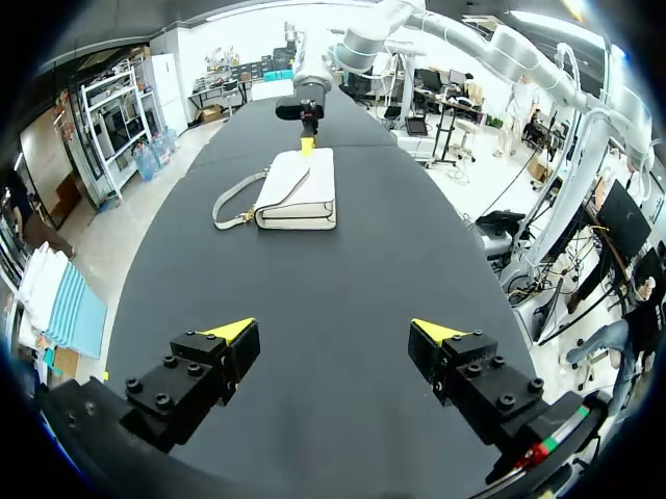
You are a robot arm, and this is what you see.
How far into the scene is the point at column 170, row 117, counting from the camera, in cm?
299.5 cm
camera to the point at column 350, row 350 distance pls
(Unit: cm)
24.2 cm
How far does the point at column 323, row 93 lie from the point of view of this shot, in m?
0.428 m
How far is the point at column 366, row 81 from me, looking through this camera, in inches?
143.9 in
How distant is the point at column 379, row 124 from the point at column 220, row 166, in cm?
61.9 cm
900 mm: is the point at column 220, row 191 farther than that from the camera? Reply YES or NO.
NO
